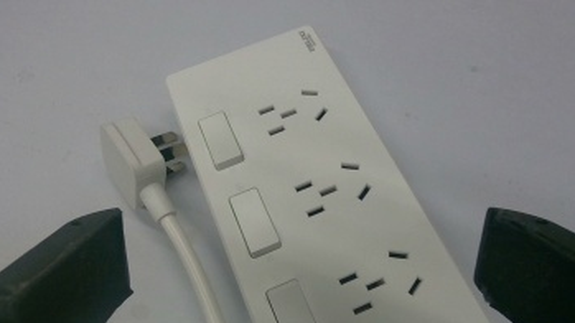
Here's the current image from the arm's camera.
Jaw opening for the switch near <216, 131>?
1.2cm

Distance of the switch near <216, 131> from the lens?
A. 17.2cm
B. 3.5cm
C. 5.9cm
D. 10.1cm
A. 17.2cm

